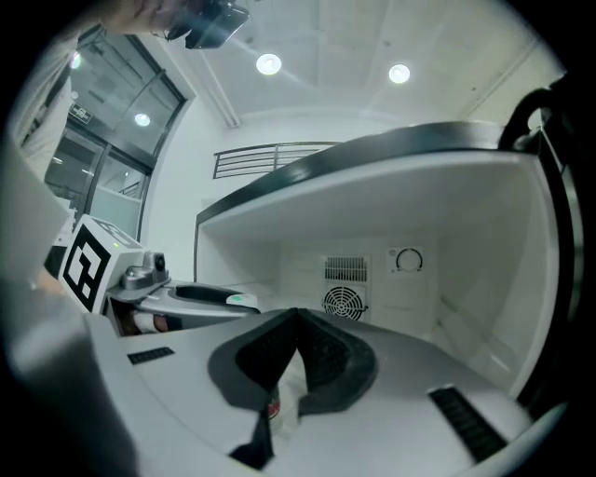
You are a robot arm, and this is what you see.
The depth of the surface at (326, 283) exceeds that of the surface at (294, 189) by 7.3 inches.
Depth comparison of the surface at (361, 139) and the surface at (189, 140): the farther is the surface at (189, 140).
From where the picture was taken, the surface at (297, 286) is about 13.0 inches away.
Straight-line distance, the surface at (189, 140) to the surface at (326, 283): 144.8 inches.
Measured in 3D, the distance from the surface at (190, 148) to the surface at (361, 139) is 143.6 inches.
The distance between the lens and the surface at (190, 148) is 86.3 inches.
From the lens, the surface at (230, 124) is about 123.5 inches away.
